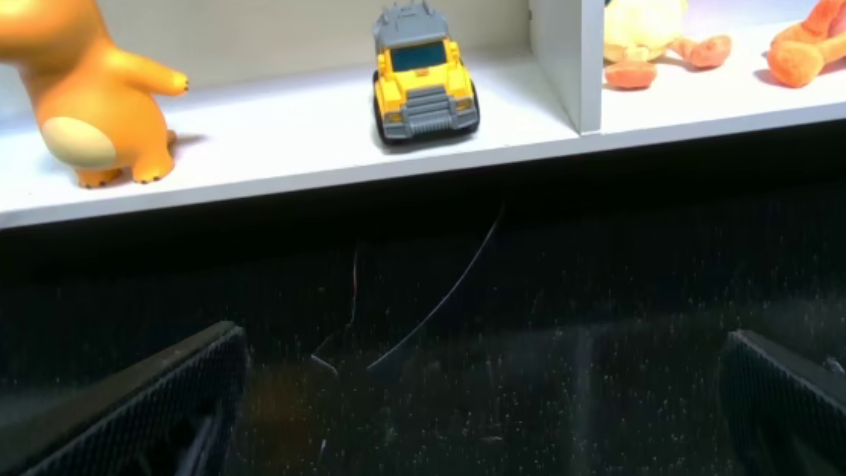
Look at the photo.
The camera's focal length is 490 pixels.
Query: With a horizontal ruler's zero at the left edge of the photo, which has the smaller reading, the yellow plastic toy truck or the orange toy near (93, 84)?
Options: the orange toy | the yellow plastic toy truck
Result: the orange toy
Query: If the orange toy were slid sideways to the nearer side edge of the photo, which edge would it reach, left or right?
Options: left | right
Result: left
